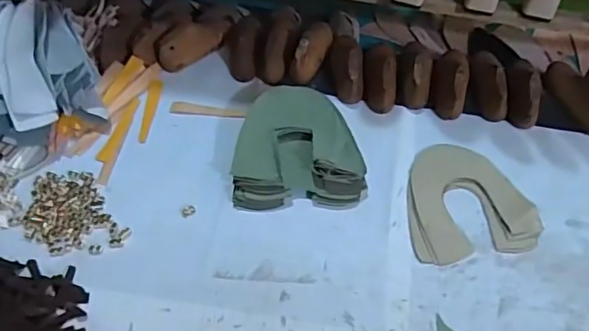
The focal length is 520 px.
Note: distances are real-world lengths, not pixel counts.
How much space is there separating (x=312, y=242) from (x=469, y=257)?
19.9cm

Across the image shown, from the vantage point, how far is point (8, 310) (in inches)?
22.55

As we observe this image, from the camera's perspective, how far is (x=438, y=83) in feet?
2.599

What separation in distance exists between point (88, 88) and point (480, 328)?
592 mm

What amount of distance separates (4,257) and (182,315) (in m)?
0.236

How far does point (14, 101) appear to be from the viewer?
676 mm

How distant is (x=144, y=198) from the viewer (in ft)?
2.273

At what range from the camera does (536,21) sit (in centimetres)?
76.9

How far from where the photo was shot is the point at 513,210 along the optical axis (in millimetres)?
679

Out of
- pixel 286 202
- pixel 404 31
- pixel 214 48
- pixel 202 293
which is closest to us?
pixel 202 293

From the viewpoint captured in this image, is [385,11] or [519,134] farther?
[385,11]

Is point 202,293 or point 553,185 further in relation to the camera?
point 553,185

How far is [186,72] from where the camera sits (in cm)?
82.4

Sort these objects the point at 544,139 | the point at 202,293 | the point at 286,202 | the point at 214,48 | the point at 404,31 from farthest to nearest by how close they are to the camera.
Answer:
the point at 404,31 → the point at 214,48 → the point at 544,139 → the point at 286,202 → the point at 202,293

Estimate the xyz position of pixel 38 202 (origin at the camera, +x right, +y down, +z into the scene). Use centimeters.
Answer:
(-33.2, 4.9, 68.4)

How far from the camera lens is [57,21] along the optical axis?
72.9cm

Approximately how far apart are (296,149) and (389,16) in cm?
53.7

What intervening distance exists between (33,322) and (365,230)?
39.8 centimetres

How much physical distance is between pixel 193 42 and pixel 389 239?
0.436 meters

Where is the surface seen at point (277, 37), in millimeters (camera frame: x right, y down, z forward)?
(-26, -201, 823)

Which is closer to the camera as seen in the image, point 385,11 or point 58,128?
point 58,128

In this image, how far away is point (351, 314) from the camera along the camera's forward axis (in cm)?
60.4

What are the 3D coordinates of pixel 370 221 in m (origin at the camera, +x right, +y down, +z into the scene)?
(0.098, 0.072, 0.674)
